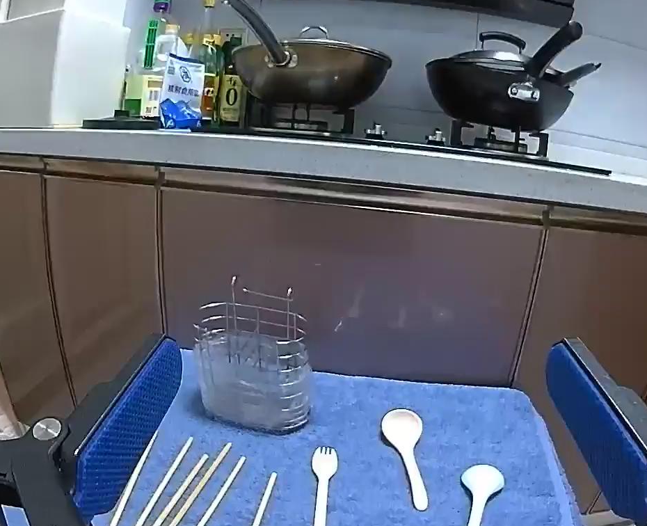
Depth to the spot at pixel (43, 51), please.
approximately 56.8 centimeters
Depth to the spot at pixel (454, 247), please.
approximately 56.5 centimeters
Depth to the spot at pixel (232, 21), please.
approximately 102.4 centimeters
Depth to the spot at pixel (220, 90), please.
approximately 95.6 centimeters
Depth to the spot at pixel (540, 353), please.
approximately 59.7 centimeters
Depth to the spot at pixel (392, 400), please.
approximately 57.8 centimeters
